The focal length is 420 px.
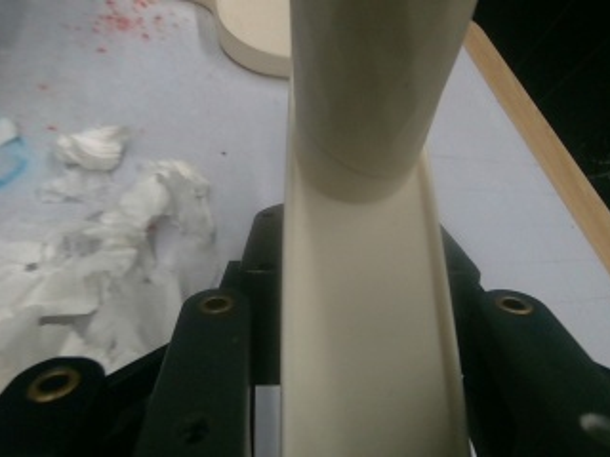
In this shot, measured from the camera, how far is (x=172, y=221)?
194 millimetres

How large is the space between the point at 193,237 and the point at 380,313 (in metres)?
0.137

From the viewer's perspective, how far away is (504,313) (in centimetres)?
6.9

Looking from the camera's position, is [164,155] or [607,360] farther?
[607,360]

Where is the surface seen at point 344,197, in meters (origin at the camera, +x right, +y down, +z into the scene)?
(0.008, -0.007, 0.087)

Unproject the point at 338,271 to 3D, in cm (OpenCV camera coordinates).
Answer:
(0.6, 0.8, 7.9)

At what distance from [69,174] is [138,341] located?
8.6 cm

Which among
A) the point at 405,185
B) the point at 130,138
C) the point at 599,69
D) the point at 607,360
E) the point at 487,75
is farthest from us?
the point at 599,69

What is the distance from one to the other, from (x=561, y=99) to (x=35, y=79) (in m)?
1.372

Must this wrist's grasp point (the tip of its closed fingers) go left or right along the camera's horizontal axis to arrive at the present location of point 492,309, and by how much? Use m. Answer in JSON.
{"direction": "right", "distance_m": 0.023}

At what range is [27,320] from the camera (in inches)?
5.54

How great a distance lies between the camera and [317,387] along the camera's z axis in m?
0.067

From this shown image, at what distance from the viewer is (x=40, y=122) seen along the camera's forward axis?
0.201 metres

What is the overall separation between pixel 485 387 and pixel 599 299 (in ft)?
0.903

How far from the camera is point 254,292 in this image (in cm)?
8.2

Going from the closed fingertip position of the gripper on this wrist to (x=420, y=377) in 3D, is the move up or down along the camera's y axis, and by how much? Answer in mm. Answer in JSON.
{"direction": "down", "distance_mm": 18}

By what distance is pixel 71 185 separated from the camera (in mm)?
187

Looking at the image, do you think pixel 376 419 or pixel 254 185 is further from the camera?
pixel 254 185

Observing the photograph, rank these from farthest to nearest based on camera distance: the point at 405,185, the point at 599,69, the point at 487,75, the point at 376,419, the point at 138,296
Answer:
the point at 599,69, the point at 487,75, the point at 138,296, the point at 405,185, the point at 376,419

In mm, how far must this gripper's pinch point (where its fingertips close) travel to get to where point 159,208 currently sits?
116

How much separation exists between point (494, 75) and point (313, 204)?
1.486ft

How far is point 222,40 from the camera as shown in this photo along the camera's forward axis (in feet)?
0.902

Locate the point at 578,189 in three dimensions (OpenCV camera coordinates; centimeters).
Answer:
(25.7, -3.7, 38.5)

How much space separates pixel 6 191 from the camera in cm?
17.7

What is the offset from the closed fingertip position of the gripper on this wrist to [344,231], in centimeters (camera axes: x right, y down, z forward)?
(-0.2, -0.6, -2.9)

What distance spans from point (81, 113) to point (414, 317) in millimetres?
207

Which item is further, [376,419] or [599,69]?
[599,69]
